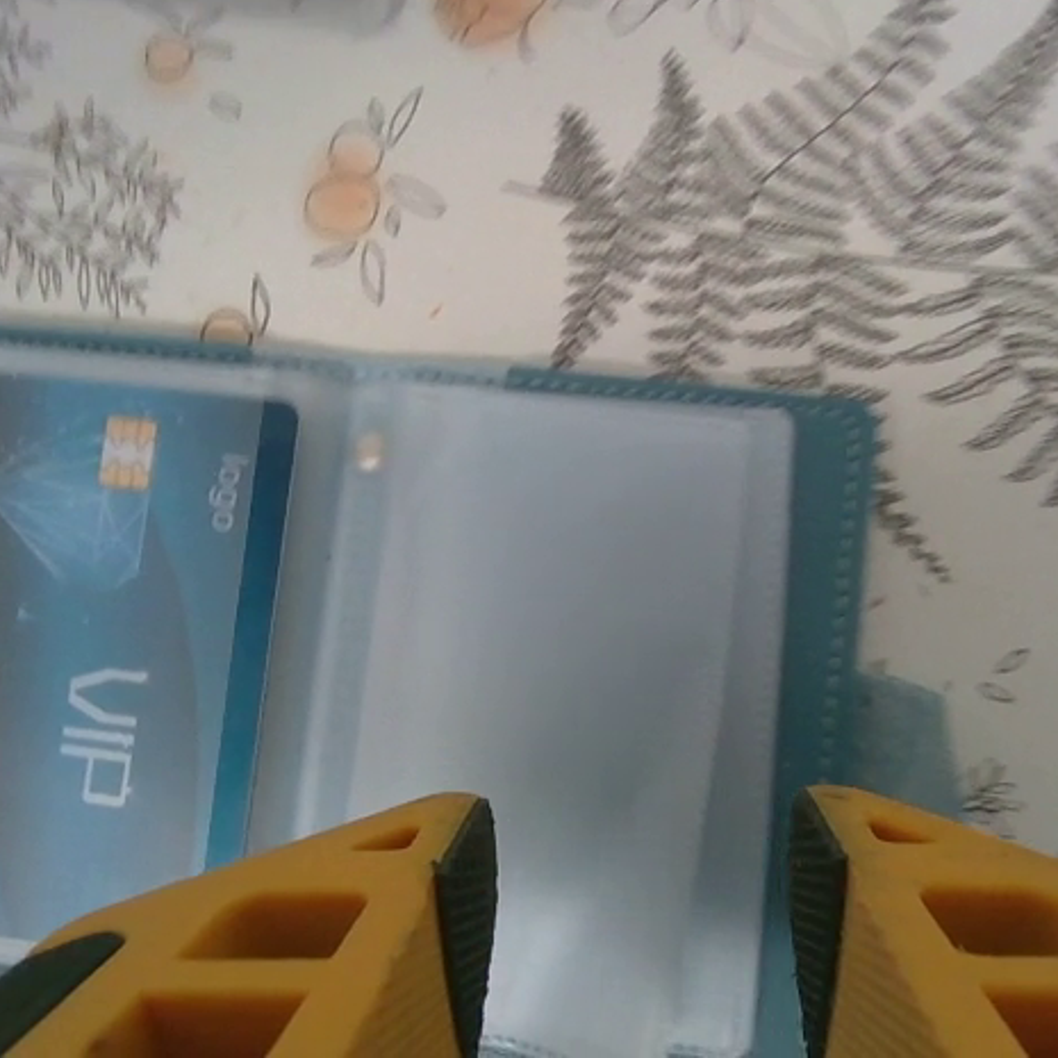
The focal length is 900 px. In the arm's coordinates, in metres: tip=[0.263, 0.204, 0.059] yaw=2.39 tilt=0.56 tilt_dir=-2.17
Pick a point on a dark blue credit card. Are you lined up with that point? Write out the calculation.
Dark blue credit card: at (92, 647)
Where the gripper would land: (671, 758)
Gap right in the image ≈ -0.092 m
Gap up in the image ≈ 0.018 m
Image right, in the arm's axes = (cos(yaw), sin(yaw)) = (cos(2.39), sin(2.39)) = (-0.731, 0.683)
Image up, in the arm's axes = (-sin(yaw), cos(yaw)) = (-0.683, -0.731)
Move = gap right · image right + gap up · image up = -0.092 · (-0.731, 0.683) + 0.018 · (-0.683, -0.731) = (0.055, -0.076) m
New position = tip + move = (0.263, 0.204) + (0.055, -0.076) = (0.318, 0.128) m
Distance to move = √(0.055² + (-0.076)²) = 0.094 m
Lined up (within 0.02 m)? 0.094 ≥ 0.02, so no
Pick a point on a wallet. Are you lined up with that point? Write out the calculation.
Wallet: at (258, 597)
Where the gripper would land: (671, 758)
Gap right in the image ≈ -0.065 m
Gap up in the image ≈ 0.026 m
Image right, in the arm's axes = (cos(yaw), sin(yaw)) = (cos(2.39), sin(2.39)) = (-0.731, 0.683)
Image up, in the arm's axes = (-sin(yaw), cos(yaw)) = (-0.683, -0.731)
Move = gap right · image right + gap up · image up = -0.065 · (-0.731, 0.683) + 0.026 · (-0.683, -0.731) = (0.030, -0.063) m
New position = tip + move = (0.263, 0.204) + (0.030, -0.063) = (0.293, 0.141) m
Distance to move = √(0.030² + (-0.063)²) = 0.070 m
Lined up (within 0.02 m)? 0.070 ≥ 0.02, so no
